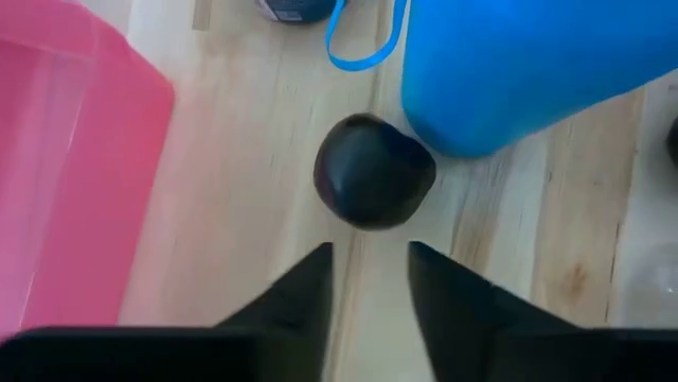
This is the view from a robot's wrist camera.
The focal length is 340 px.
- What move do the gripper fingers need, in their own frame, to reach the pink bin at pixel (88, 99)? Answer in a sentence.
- The gripper-frame move from the fingertips to the pink bin at pixel (88, 99) is 0.122 m to the left, 0.044 m up and 0.058 m forward.
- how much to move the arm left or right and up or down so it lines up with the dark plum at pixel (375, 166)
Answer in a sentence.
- To center the dark plum at pixel (375, 166) on the tool axis, the gripper moves 0.004 m to the right and 0.016 m up.
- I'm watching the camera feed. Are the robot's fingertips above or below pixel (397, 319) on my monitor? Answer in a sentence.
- The robot's fingertips appear above pixel (397, 319) in the camera image.
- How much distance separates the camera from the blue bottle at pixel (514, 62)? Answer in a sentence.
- Relative to the camera, the blue bottle at pixel (514, 62) sits at a depth of 0.078 m.
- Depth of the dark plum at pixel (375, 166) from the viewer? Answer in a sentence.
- Seen from the camera, the dark plum at pixel (375, 166) lies at a depth of 0.147 m.
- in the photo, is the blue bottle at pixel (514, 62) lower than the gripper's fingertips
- No.
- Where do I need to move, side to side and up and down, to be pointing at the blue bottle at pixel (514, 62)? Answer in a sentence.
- You point straight at the blue bottle at pixel (514, 62) after moving 0.029 m to the right and 0.057 m up.
